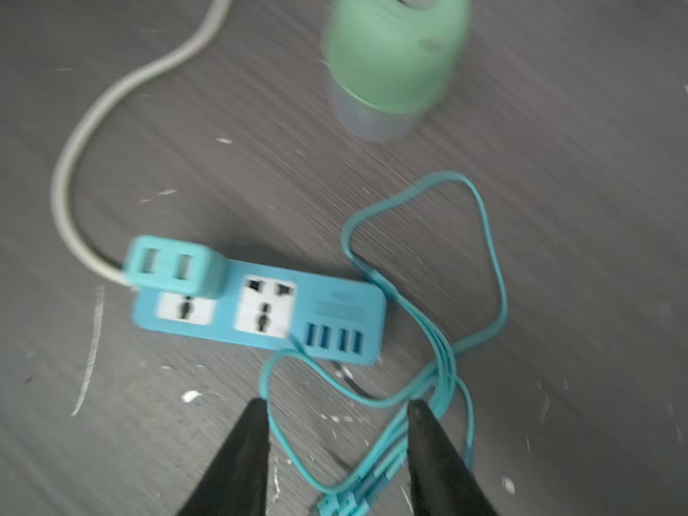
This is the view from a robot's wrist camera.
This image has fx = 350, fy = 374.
- A guess about which side of the green-lidded jar at pixel [398, 29] the blue power strip at pixel [205, 295] is on turned out correct. Which side was guessed, right or left?
= left
- Passing an item from the spot of the green-lidded jar at pixel [398, 29] to the spot of the blue power strip at pixel [205, 295], which image direction does it move: right or left?
= left
- If fog creeps into the image from the bottom edge, which of the green-lidded jar at pixel [398, 29] or the blue power strip at pixel [205, 295] is swallowed first?
= the blue power strip
